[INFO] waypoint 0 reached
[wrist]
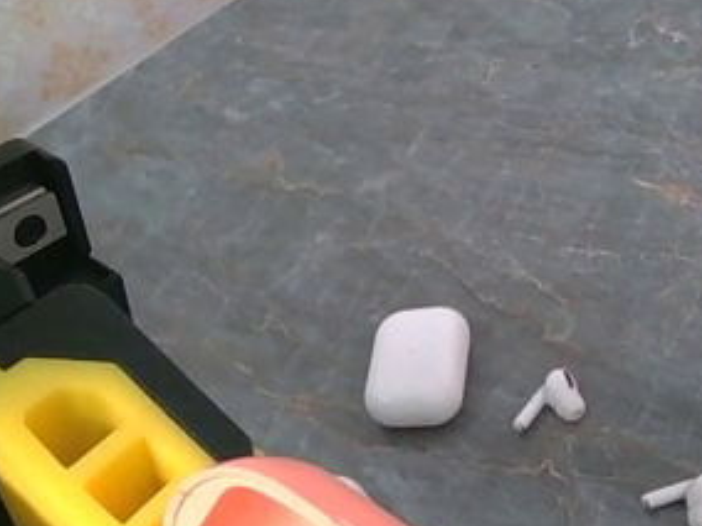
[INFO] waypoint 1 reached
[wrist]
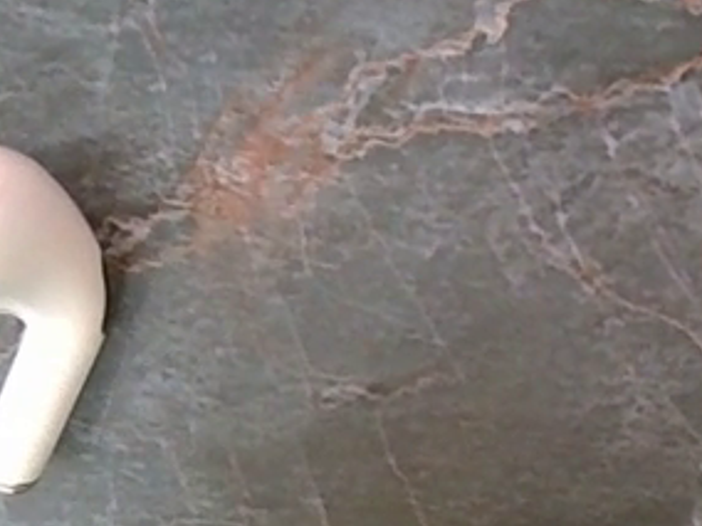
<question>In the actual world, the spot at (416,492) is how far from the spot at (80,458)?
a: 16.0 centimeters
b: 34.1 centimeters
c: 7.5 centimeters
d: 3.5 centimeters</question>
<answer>d</answer>
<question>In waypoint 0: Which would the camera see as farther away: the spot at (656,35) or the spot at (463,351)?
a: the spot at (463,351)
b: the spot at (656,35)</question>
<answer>b</answer>
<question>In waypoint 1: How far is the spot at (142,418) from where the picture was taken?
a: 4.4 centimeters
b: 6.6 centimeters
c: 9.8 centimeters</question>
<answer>c</answer>
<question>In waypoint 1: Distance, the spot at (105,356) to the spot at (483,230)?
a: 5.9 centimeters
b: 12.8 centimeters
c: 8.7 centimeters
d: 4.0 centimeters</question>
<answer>d</answer>
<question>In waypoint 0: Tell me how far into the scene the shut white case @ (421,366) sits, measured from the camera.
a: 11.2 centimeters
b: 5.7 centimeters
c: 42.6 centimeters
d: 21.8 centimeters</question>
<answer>c</answer>
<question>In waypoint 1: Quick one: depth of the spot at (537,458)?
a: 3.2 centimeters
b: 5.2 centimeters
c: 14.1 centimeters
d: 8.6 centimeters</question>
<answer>d</answer>
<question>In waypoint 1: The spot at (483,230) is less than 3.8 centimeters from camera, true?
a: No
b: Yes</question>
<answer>a</answer>
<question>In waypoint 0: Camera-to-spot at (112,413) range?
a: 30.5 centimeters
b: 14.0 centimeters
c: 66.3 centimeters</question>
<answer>b</answer>
